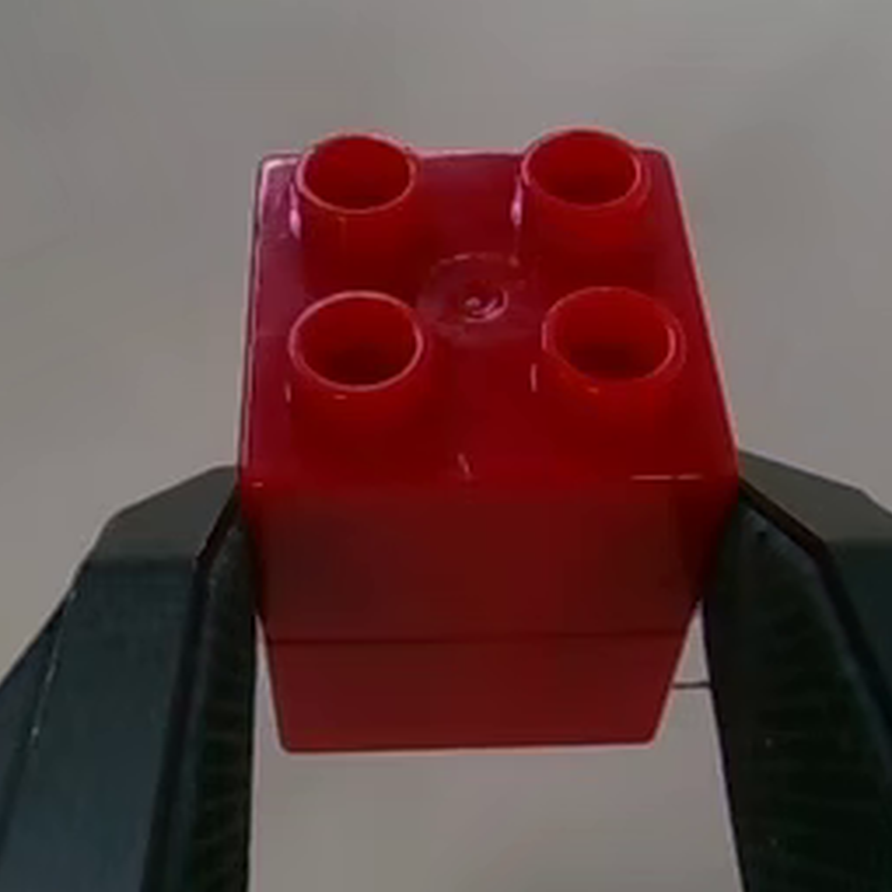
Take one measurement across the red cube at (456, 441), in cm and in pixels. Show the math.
Physical size ~ 3.1 cm
Opposite edges: (242, 445), (728, 436)
Size in pixels = sqrt((728 - 242)**2 + (445 - 436)**2) = 486 px
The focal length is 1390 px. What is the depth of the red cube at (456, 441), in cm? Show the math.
Distance = focal length * physical size / size in pixels = 1390 * 3.1 / 486 = 8.9 cm
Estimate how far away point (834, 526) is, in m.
0.077
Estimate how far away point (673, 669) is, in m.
0.101
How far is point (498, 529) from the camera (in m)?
0.089
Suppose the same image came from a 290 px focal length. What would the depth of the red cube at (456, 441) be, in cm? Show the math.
Distance = focal length * physical size / size in pixels = 290 * 3.1 / 486 = 1.8 cm
